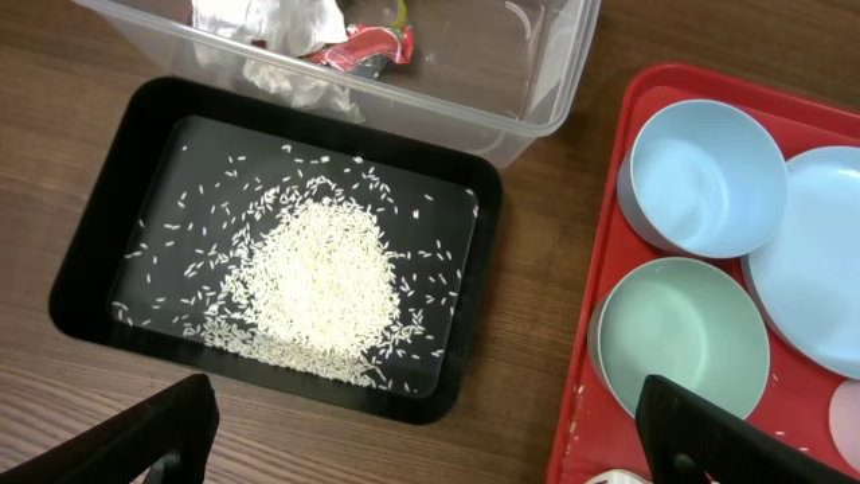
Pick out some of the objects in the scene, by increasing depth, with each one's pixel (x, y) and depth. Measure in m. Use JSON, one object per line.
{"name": "black baking tray", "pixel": [83, 287], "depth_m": 0.303}
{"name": "red tray", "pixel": [594, 436], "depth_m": 0.322}
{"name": "white plastic bag", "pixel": [286, 27], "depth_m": 0.325}
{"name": "white rice pile", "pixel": [316, 292], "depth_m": 0.326}
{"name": "black baking tray", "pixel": [210, 174], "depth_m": 0.337}
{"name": "green bowl", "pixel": [685, 321], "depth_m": 0.338}
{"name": "red wrapper", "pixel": [364, 43], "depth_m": 0.345}
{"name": "light blue plate", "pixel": [805, 283], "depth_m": 0.351}
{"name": "light blue bowl", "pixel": [702, 178], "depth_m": 0.361}
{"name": "clear plastic bin", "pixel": [485, 78], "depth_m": 0.370}

